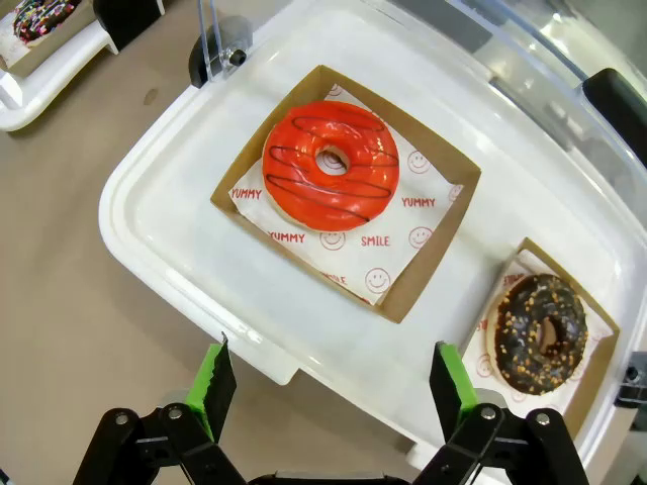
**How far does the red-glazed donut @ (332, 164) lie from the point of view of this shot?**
about 24.4 centimetres

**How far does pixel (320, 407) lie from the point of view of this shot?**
about 24.3 centimetres

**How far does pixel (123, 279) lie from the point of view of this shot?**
about 23.7 centimetres

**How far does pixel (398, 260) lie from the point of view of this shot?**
about 25.9 centimetres

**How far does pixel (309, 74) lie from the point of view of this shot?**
about 24.2 centimetres

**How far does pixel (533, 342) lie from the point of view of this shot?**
about 22.8 centimetres

